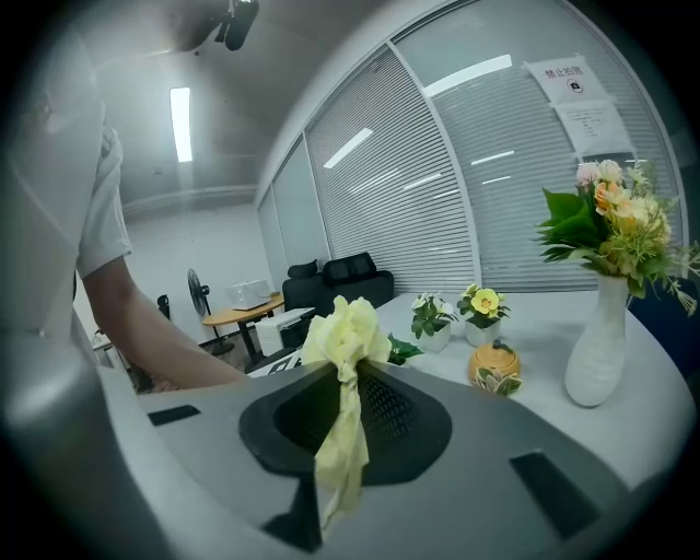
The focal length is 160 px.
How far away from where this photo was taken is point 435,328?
14.51 inches

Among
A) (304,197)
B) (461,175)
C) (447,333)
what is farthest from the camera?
(304,197)

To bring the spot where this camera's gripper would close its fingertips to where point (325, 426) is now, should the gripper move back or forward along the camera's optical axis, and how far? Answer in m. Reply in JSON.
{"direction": "back", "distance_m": 0.027}

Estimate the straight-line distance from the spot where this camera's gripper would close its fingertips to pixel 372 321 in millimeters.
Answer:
34

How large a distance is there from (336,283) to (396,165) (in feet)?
2.687

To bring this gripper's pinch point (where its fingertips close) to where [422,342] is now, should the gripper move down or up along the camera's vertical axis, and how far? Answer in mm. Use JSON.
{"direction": "down", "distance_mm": 116}

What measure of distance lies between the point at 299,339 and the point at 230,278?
261.7 cm

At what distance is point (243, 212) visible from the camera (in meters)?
2.959

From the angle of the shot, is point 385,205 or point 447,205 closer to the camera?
point 447,205

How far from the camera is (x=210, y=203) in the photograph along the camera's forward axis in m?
2.568

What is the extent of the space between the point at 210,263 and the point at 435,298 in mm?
3566

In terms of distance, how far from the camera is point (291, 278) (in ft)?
5.399

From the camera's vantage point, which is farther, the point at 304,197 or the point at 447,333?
the point at 304,197

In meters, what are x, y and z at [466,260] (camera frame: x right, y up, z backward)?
(0.568, 0.084, -0.689)

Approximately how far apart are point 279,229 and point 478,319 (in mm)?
2523

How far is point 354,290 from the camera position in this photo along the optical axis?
1.028m

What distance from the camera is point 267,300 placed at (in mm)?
1627

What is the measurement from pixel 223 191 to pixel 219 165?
52.4 cm

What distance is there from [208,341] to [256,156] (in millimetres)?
3414

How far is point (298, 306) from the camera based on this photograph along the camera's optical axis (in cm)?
145.4

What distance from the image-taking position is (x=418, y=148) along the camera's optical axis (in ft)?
2.283

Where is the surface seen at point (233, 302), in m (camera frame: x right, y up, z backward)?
(-1.250, -0.263, -1.594)

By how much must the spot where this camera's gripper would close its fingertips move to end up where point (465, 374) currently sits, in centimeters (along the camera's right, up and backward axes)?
(25.2, -14.8, -16.6)

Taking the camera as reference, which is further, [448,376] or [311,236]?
[311,236]

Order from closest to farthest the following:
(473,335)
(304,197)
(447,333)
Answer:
(473,335)
(447,333)
(304,197)

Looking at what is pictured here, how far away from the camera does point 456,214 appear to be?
2.203 ft

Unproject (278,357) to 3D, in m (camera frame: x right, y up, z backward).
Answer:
(-0.300, -0.341, -0.647)
